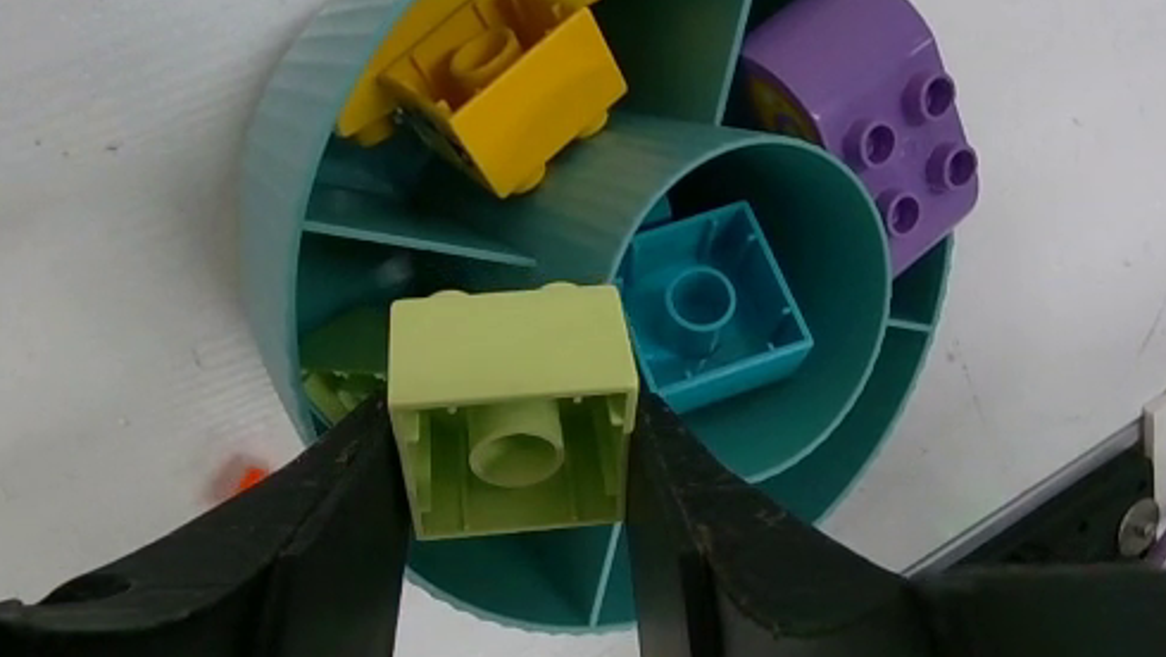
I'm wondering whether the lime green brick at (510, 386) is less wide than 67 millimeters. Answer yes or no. yes
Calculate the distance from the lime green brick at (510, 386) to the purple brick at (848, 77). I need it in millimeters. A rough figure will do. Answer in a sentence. Measured point to point, the lime green brick at (510, 386) and the purple brick at (848, 77) are 92 millimeters apart.
